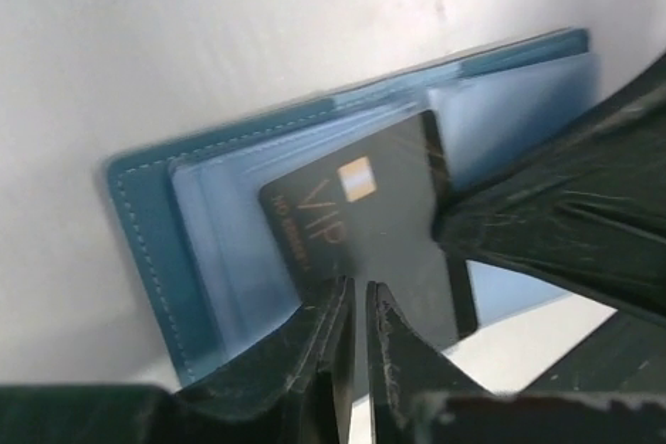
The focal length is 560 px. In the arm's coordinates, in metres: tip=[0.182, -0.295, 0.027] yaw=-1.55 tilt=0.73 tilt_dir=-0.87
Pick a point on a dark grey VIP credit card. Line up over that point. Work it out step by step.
Dark grey VIP credit card: pixel (355, 213)
Where the gripper would land: (329, 262)
Gap right in the image ≈ 0.009 m
Gap up in the image ≈ 0.013 m
Image right, in the arm's axes = (cos(yaw), sin(yaw)) = (cos(-1.55), sin(-1.55)) = (0.021, -1.000)
Image up, in the arm's axes = (-sin(yaw), cos(yaw)) = (1.000, 0.021)
Move = gap right * image right + gap up * image up = 0.009 * (0.021, -1.000) + 0.013 * (1.000, 0.021) = (0.013, -0.009) m
Goal = tip + move = (0.182, -0.295) + (0.013, -0.009) = (0.195, -0.304) m
Distance to move = sqrt(0.013^2 + (-0.009)^2) = 0.016 m
Lined up before the move (within 0.02 m)? 0.016 < 0.02, so yes
